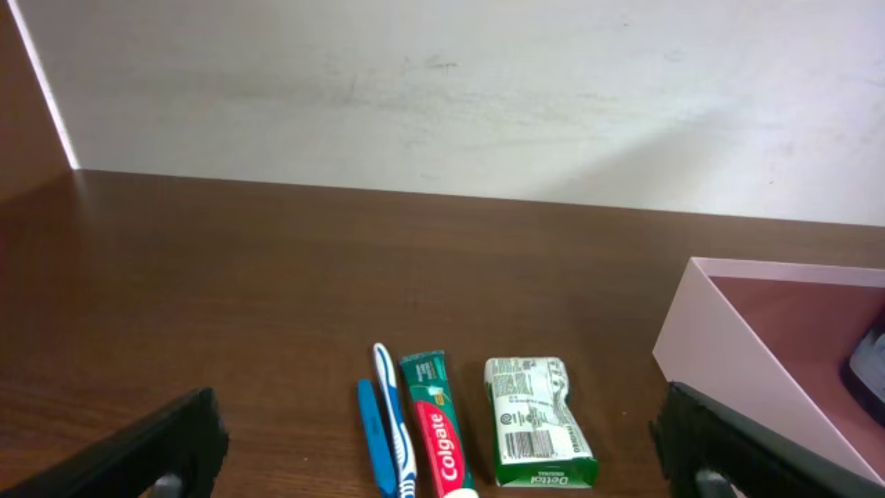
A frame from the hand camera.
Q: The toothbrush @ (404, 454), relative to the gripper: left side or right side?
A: Left.
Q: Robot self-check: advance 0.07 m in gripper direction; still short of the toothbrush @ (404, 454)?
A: Yes.
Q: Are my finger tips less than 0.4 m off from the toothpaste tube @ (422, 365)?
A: Yes.
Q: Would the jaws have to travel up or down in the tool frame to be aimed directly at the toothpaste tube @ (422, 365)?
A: Down.
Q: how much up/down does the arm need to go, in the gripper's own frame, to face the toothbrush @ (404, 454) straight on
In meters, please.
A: Down: 0.150 m.
